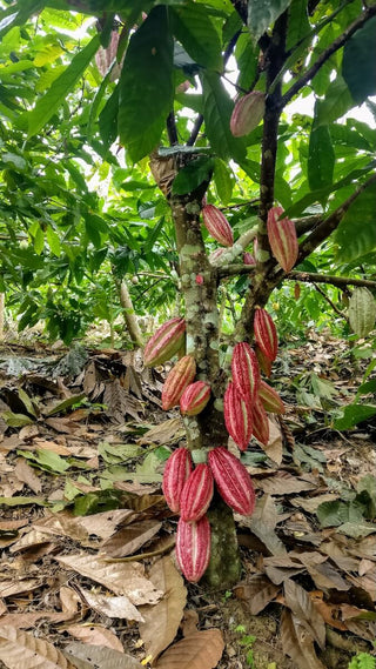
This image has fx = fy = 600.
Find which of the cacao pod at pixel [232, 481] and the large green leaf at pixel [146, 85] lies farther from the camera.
The cacao pod is more distant.

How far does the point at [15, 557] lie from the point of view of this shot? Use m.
The camera is 1.759 m from the point at [15, 557].

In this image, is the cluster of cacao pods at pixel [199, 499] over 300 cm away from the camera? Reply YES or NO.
NO

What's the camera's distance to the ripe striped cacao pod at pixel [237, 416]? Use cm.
Somewhere near 144.3 cm.

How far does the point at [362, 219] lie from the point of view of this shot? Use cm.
Its depth is about 107.8 cm.

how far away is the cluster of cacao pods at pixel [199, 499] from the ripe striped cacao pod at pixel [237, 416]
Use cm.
They're about 24.4 cm apart.

